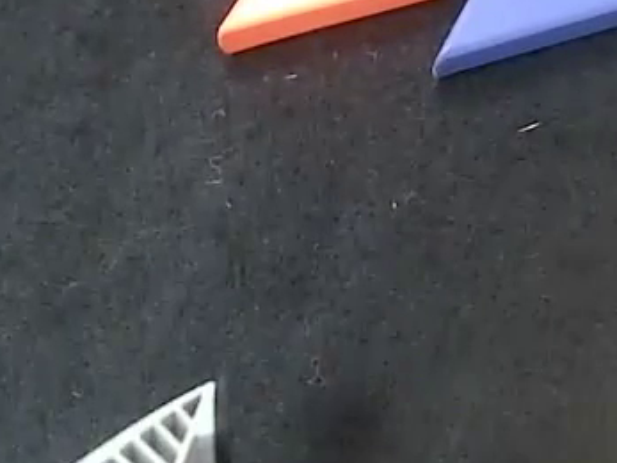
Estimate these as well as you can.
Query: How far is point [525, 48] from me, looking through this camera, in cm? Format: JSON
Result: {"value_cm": 17.0}
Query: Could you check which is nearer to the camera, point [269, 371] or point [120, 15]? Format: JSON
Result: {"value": "point [269, 371]"}
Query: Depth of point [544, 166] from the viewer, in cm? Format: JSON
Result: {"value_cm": 16.5}
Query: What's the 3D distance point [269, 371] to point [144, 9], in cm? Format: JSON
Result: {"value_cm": 8.3}
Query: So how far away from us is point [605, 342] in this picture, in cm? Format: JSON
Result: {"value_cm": 15.4}
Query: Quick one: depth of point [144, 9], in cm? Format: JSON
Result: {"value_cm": 17.6}
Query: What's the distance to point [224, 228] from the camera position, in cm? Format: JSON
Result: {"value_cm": 16.0}
